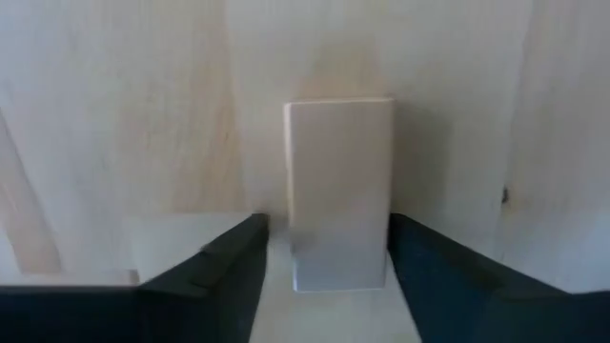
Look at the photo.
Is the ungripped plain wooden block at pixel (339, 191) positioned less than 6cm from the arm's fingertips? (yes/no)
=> yes
